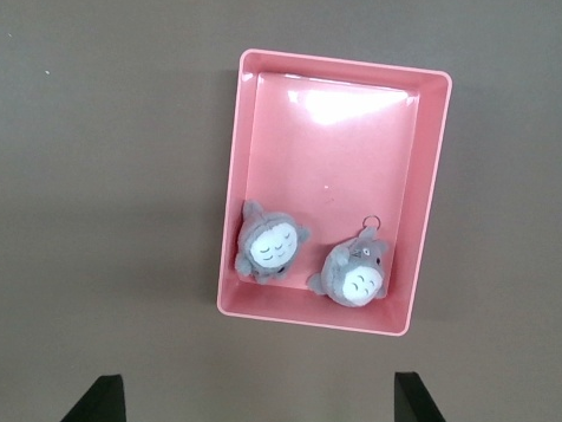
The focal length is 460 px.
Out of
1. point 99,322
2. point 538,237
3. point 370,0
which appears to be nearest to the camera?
point 370,0

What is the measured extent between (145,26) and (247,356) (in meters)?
0.492

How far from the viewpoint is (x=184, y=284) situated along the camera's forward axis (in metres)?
0.679

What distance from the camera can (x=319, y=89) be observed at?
61.2 cm

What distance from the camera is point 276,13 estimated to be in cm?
59.6

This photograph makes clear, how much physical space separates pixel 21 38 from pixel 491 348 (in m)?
0.798

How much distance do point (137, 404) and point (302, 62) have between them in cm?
57.7

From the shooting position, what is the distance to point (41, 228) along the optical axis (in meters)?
0.676

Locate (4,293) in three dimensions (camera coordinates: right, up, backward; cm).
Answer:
(-42.4, -12.7, -70.1)

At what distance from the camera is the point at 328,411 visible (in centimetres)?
70.7

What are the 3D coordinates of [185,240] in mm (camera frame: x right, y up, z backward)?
(-138, -43, -665)

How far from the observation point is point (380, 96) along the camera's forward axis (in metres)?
0.608

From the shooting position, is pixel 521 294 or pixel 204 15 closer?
pixel 204 15

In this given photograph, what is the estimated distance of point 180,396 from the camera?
0.717 m

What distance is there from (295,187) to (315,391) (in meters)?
0.320

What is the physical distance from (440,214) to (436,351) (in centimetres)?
21.0

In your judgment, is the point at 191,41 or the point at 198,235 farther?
the point at 198,235

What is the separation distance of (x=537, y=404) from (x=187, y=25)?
2.469ft

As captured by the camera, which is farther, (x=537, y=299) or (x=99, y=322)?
(x=99, y=322)

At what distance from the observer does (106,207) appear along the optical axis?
26.09 inches

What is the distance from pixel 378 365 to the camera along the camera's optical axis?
0.686m

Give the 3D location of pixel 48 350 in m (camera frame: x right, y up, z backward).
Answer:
(-0.363, -0.218, -0.715)

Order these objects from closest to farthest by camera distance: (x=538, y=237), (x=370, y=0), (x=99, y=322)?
(x=370, y=0) → (x=538, y=237) → (x=99, y=322)
